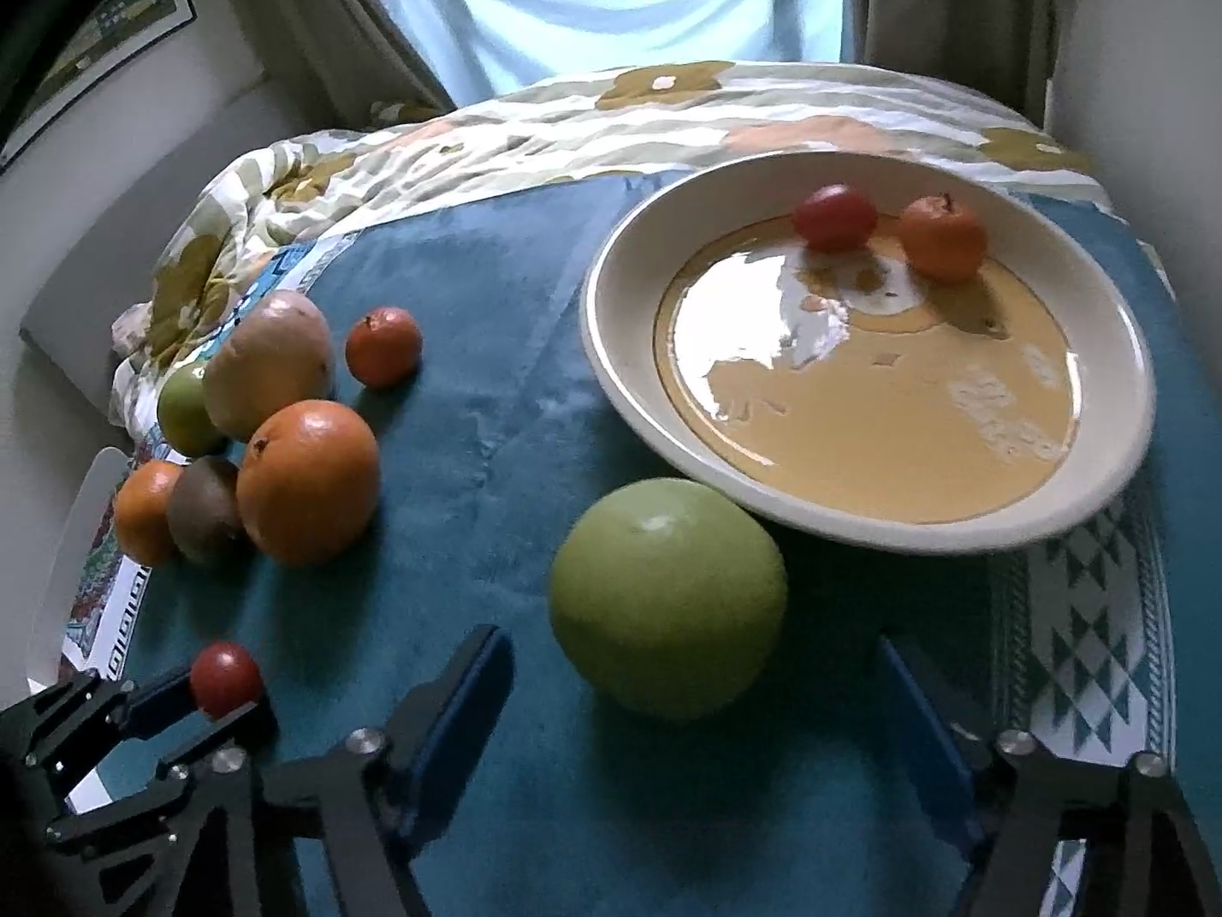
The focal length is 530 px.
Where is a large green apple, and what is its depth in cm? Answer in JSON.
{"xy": [668, 599], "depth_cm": 9.5}
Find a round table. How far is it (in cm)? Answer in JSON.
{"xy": [514, 895], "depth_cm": 10.3}
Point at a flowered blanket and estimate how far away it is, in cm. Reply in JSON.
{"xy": [651, 116], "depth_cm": 75.4}
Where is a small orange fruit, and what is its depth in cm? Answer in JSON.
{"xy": [942, 237], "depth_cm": 16.8}
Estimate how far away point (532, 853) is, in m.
0.109
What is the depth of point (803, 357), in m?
0.173
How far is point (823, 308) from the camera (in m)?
0.185
